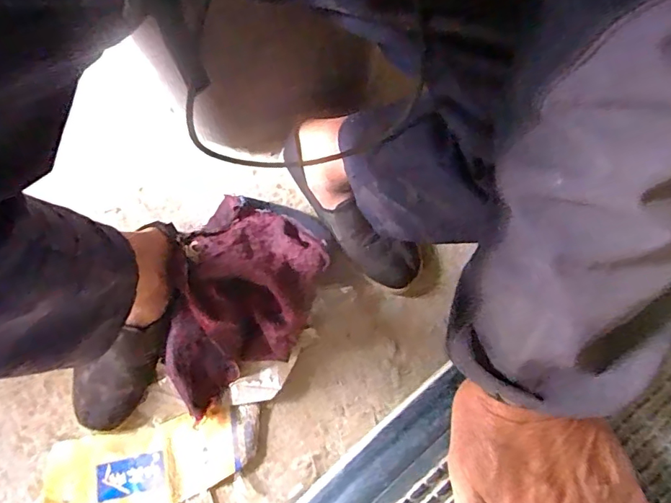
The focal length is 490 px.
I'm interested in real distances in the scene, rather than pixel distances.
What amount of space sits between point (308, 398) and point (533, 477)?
0.385 metres

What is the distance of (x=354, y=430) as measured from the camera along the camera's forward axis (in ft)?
1.962

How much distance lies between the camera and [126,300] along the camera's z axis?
48.0 cm

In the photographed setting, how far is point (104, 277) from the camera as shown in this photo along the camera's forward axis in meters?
0.433

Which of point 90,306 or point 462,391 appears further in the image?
point 90,306

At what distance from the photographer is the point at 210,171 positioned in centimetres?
69.3

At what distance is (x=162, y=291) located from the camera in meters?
0.586

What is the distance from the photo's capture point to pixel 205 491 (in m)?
0.584

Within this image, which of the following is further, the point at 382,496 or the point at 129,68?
the point at 129,68

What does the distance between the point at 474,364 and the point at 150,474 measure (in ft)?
1.598

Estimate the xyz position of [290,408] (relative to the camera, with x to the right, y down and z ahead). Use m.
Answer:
(-0.054, 0.191, 0.607)

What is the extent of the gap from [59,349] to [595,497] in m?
0.395

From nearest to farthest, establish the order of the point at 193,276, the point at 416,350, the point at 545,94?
the point at 545,94, the point at 193,276, the point at 416,350

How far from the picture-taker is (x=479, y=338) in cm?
26.8

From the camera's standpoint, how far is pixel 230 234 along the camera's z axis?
2.023ft

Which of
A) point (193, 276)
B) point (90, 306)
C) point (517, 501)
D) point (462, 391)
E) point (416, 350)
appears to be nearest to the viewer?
point (517, 501)

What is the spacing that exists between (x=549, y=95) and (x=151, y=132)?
0.614 m

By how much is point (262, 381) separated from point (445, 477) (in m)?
0.338

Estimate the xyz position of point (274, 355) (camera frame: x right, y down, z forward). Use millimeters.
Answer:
(-71, 120, 576)

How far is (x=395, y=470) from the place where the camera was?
296 mm

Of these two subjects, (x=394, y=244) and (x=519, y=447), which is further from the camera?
(x=394, y=244)

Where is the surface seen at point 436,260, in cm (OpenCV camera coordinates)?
(13.2, 1.1, 63.8)

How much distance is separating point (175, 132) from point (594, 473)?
0.627 m
